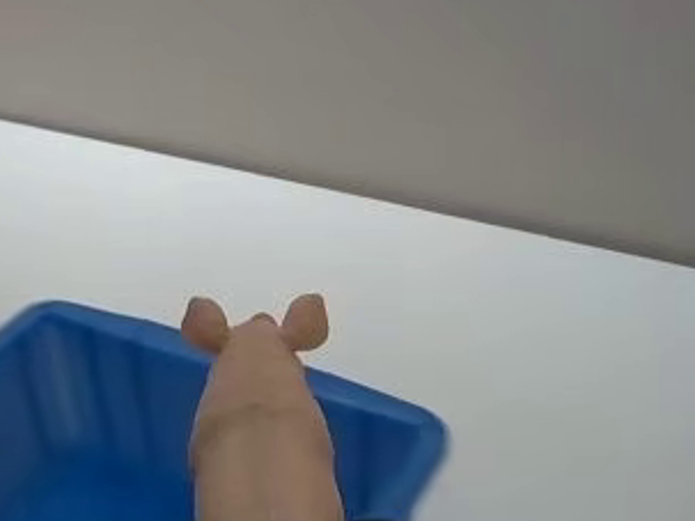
> The surface at (368, 281) and the surface at (590, 237): distance? A rough figure will do. Answer in a sentence.
The surface at (368, 281) and the surface at (590, 237) sit about 14 cm from each other.
> With the surface at (414, 469) as zero, what's the depth of the surface at (636, 125)? A rough figure will do. Answer in a sentence.
The difference in camera distance, the surface at (636, 125) minus the surface at (414, 469), is 21 cm.
> What's the depth of the surface at (590, 237) in this frame? A rough figure will do. Answer in a sentence.
In camera coordinates, the surface at (590, 237) has a depth of 53 cm.
